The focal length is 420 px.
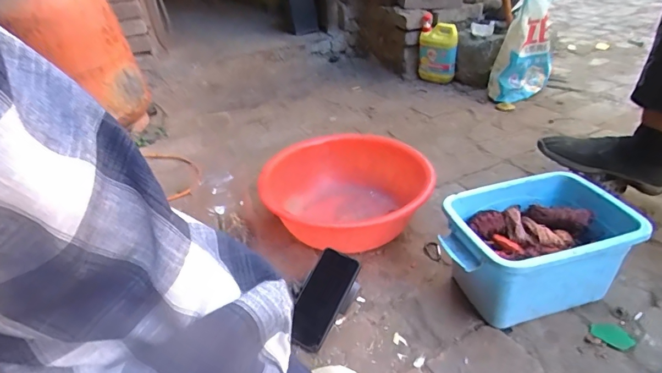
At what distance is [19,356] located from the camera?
29.3cm

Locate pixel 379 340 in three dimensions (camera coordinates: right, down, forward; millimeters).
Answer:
(77, 246, 672)

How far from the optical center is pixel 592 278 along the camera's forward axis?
63.6cm

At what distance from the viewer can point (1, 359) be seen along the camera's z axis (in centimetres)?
29.2

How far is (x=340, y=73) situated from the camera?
5.827 ft

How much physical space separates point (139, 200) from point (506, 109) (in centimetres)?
129.7

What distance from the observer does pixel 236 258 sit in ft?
1.191

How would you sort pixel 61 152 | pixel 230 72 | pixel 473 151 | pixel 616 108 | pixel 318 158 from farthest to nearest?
pixel 230 72
pixel 616 108
pixel 473 151
pixel 318 158
pixel 61 152

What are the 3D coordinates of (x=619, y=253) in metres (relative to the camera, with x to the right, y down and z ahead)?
(0.425, 0.099, 0.620)

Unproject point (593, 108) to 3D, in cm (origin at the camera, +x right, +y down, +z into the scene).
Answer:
(82.4, -24.4, 132.1)

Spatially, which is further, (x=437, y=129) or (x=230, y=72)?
(x=230, y=72)

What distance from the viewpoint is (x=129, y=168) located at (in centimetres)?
27.5

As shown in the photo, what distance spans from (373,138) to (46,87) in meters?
0.785

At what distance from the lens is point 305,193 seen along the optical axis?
0.943 meters

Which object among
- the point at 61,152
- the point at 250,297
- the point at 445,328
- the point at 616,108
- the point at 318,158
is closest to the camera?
the point at 61,152

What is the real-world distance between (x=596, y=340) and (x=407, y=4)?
1270 millimetres

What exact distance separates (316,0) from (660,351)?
1.831 metres

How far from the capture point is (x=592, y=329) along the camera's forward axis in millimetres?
646

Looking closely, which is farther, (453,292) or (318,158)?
(318,158)

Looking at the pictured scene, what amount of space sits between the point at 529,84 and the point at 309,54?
934mm

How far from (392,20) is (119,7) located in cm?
102.2

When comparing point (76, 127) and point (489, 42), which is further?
point (489, 42)

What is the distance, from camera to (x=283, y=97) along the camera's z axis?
1.575 meters
